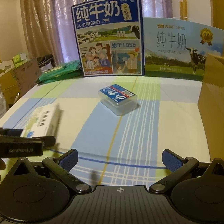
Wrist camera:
Input: is the blue label seen at (118, 99) behind the green packet seen at (60, 72) depth-wise
Output: Nope
Input: How far is the green packet seen at (60, 72) to the point at (183, 169) (inches)?
Output: 20
Input: I'd like to know how much farther the point at (51, 55) is than the point at (100, 162) from where the camera is. I need it in inches.
Output: 44
Input: Which is nearer to the camera, would you say: the point at (29, 56) or the point at (41, 173)?
Output: point at (41, 173)
Input: Which has the larger distance to the camera, the point at (99, 139) or the point at (183, 169)?
Output: point at (99, 139)
Input: Is the point at (217, 97) in excess of 13 inches from the lens?
Output: Nope
